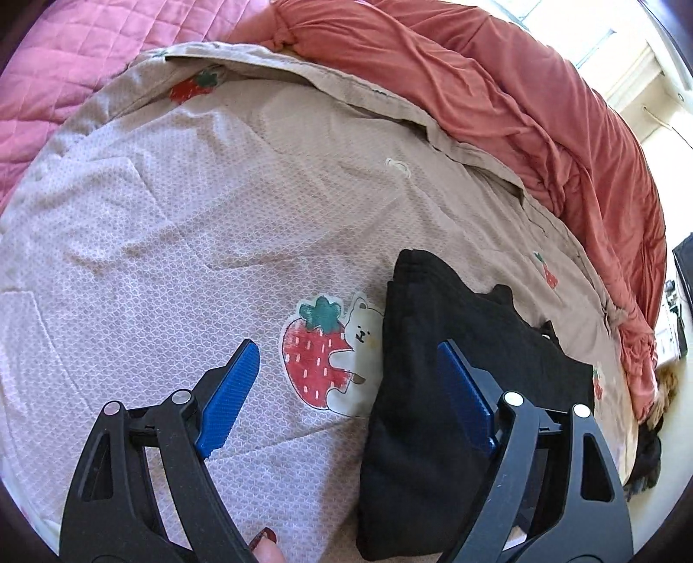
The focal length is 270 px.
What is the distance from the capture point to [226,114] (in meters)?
0.205

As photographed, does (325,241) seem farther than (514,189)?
No

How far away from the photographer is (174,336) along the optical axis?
129 mm

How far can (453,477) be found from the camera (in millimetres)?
126

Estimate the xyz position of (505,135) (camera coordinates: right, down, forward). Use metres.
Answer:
(0.294, -0.261, 0.377)

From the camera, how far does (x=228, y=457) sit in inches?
4.38

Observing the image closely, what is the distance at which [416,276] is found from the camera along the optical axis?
184mm

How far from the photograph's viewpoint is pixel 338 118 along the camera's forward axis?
0.279 meters

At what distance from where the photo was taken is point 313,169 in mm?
230

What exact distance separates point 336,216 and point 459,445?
0.196m

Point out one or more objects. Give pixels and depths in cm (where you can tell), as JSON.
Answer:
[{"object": "black garment", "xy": [438, 390]}, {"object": "strawberry sheet", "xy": [173, 243], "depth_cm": 14.9}]

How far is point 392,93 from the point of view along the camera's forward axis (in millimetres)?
310

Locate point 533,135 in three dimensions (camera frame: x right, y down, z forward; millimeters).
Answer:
(364, -275, 368)

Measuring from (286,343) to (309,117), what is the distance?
234 mm

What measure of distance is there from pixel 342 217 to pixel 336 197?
0.021m

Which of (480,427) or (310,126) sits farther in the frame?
(310,126)

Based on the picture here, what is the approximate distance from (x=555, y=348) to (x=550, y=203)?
423mm

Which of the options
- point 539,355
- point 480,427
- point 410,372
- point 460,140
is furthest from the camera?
point 460,140
